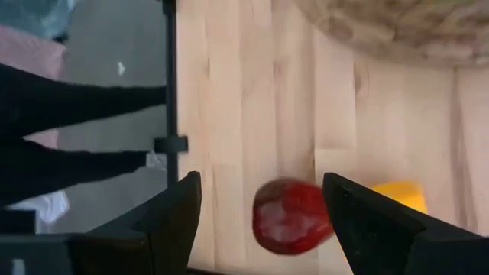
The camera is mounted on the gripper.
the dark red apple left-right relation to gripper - right
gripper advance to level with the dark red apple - 9.5cm
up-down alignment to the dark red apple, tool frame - 10.7cm down
